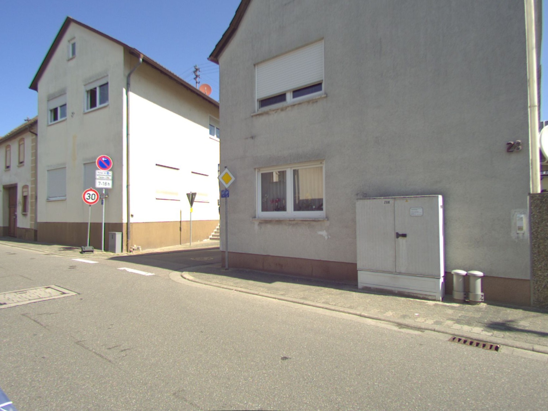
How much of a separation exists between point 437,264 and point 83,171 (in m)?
14.4

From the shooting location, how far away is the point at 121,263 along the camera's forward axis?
10126mm

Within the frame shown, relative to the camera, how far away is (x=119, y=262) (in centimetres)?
1031

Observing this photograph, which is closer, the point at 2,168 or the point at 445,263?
the point at 445,263

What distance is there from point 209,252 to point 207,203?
5.79m

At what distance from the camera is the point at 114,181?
13264 millimetres

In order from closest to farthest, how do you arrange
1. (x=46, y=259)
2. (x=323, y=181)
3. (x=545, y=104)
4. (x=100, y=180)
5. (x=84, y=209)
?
(x=545, y=104) < (x=323, y=181) < (x=46, y=259) < (x=100, y=180) < (x=84, y=209)

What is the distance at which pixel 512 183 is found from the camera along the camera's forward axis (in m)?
5.66

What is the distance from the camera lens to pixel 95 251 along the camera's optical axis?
13.2 meters

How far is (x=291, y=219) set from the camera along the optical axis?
8.12 m

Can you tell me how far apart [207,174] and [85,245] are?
7610mm

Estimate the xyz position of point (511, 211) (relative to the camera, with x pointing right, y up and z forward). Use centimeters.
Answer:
(370, -8, 564)

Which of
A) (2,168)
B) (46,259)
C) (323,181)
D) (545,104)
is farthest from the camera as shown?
(2,168)

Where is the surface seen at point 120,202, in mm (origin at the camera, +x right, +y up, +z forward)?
(-6063, 122, 13064)

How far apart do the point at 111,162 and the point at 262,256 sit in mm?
8302

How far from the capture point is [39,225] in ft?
55.0

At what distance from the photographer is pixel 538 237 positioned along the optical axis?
5.46 metres

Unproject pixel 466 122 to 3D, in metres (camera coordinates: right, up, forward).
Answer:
(3.23, 1.36, 6.02)

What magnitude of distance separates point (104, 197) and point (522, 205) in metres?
14.8

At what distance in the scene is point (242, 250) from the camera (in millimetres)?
9082

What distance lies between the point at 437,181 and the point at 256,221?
426 centimetres

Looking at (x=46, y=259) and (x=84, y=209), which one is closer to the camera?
(x=46, y=259)

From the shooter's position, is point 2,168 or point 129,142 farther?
point 2,168
